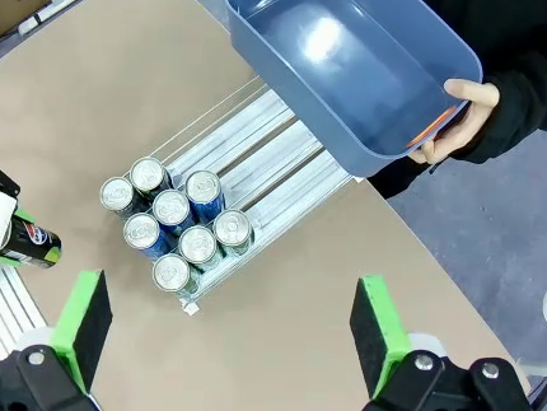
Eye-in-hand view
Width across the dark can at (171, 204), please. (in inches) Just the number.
2

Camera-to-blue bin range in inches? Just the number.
23

